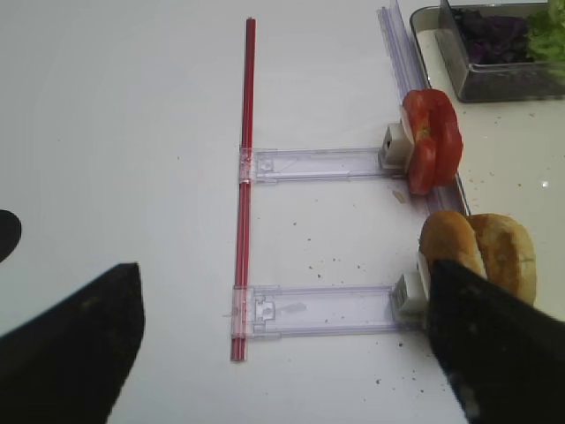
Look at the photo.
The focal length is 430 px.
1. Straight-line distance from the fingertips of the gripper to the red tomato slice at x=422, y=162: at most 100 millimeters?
No.
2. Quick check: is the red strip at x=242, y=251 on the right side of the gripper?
No.
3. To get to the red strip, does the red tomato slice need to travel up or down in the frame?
Down.
